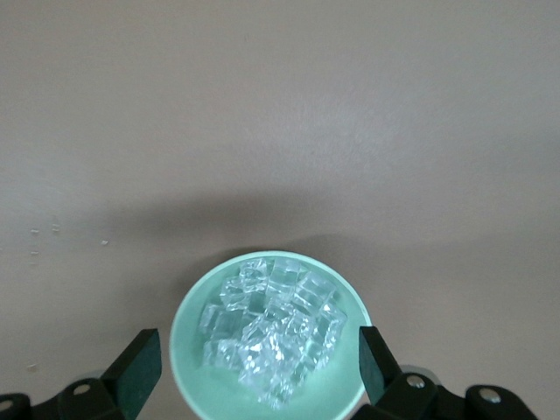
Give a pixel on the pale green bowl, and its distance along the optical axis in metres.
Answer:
[267,346], 0.249 metres

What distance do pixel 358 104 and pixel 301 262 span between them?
12.8 cm

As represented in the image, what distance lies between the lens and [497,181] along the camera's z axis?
262 mm

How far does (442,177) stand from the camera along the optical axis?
0.858 feet

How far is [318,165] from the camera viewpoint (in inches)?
10.28

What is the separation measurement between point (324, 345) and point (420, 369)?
0.310 feet

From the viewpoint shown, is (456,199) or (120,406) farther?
(456,199)

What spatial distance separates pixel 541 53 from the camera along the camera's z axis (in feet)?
0.828

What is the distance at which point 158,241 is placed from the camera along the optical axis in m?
0.267

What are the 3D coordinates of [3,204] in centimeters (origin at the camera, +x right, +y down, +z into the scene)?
(-22.0, -0.6, 26.5)

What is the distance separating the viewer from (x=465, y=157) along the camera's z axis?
0.853 ft

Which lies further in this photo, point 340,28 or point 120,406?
point 340,28

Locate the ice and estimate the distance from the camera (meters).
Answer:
[273,328], 0.246 meters

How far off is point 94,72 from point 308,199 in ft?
0.624

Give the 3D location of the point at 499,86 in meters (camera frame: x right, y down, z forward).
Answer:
(0.165, -0.095, 0.255)

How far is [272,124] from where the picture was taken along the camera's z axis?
0.258m

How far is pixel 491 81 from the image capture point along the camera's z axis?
0.255 metres

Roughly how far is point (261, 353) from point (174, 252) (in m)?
0.103
